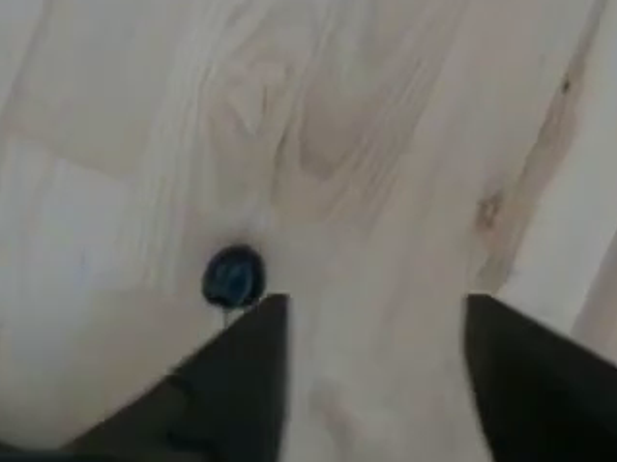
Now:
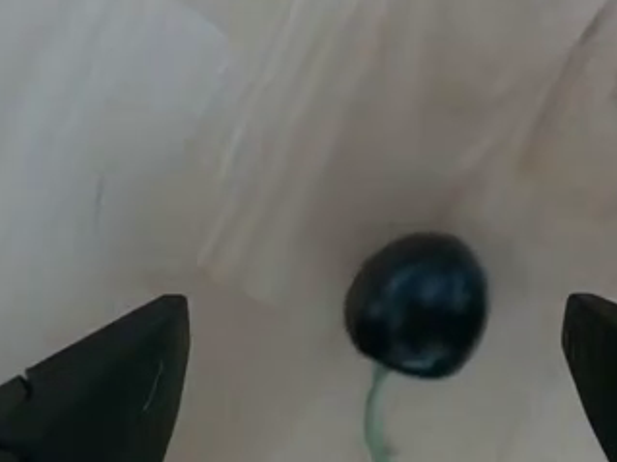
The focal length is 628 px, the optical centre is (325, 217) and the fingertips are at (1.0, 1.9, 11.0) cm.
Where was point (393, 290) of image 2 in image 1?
[220, 274]
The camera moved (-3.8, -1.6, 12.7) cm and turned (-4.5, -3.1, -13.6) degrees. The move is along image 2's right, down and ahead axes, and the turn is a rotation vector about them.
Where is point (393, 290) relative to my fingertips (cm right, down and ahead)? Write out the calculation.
In image 1: (220, 274)
Lens distortion: small
Corrected for the turn = (220, 274) rotated by (4.5, 3.1, 13.6) degrees = (250, 203)
Shift in x = 250 - 393 = -143 px
Pixels from centre = 250 - 325 = -75 px
Depth = (focal length * move right - pixels from centre * move ahead) / shift = (628 * (-3.8) - (-75) * 12.7) / (-143) = (-2386.4 - (-952.5)) / (-143) = -1433.9 / (-143) = 10.0 cm
Right of the camera = (x - centre x) * depth / focal length = (393 - 325) * 10.0 / 628 = 1.1 cm
Down from the camera = (y - centre y) * depth / focal length = (290 - 217) * 10.0 / 628 = 1.2 cm
Offset = (right, down, depth) - fingertips = (1.1, 1.2, 10.0) - (1.0, 1.9, 11.0) = (0.1, -0.7, -1.0) cm
Between the fingers? yes
